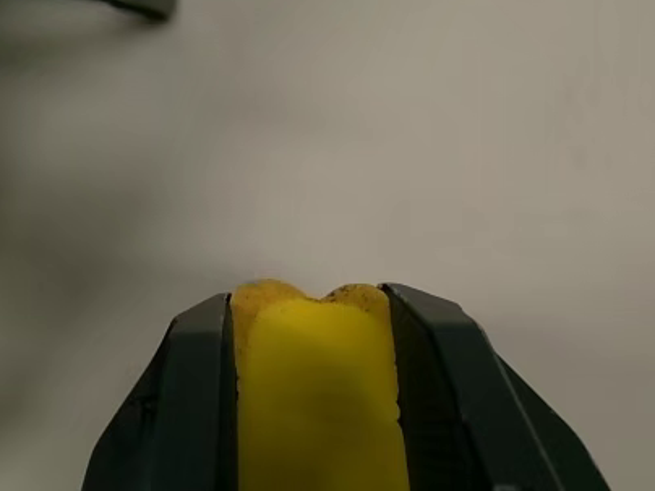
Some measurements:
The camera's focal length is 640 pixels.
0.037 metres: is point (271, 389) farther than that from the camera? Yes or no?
yes

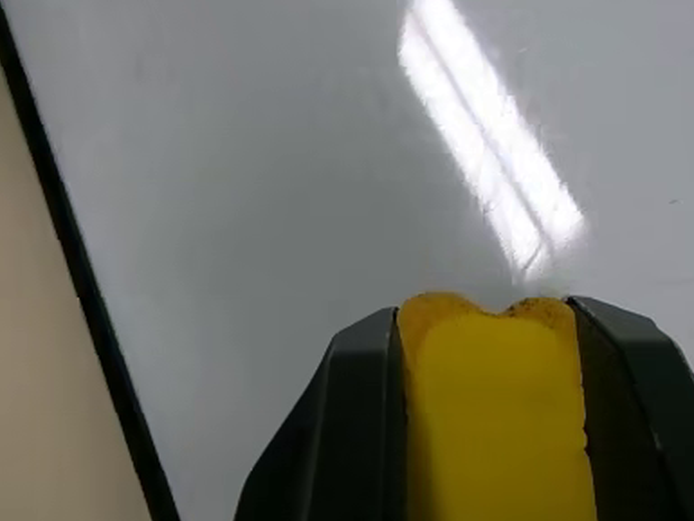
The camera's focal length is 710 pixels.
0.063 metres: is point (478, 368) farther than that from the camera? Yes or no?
yes

